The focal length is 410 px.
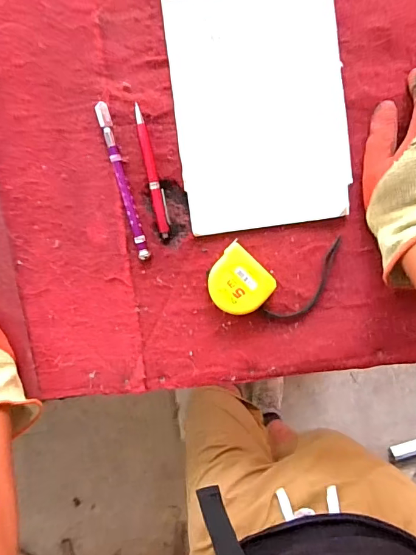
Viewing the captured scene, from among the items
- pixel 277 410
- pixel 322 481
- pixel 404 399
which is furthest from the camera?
pixel 404 399

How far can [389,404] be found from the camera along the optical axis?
4.621 feet

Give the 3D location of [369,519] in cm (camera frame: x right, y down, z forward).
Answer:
(22.4, 33.5, 54.3)

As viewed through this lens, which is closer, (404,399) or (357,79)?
(357,79)

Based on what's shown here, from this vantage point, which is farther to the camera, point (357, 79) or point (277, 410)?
point (277, 410)

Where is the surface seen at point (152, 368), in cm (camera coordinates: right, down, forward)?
(-6.6, 11.0, 48.6)

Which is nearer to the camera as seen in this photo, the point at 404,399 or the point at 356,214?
the point at 356,214

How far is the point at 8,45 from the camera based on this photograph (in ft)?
1.498

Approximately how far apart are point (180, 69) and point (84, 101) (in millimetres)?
109

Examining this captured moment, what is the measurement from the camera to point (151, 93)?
18.20 inches

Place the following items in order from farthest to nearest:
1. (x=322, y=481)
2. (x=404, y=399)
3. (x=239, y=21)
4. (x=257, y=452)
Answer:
1. (x=404, y=399)
2. (x=257, y=452)
3. (x=322, y=481)
4. (x=239, y=21)

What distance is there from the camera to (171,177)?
1.540 feet

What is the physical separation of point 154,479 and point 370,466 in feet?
3.443

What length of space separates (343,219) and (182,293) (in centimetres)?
20.1

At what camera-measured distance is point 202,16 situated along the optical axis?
45.1cm

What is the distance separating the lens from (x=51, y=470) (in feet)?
4.528

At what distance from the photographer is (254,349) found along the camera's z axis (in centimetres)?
48.5

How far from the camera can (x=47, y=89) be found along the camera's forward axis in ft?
1.511

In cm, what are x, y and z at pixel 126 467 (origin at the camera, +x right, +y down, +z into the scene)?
(-30.2, 70.2, 146.1)

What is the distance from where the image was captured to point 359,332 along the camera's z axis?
0.486 m

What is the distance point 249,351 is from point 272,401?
33.54 inches

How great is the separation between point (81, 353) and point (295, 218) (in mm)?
295

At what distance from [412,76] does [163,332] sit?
1.276ft
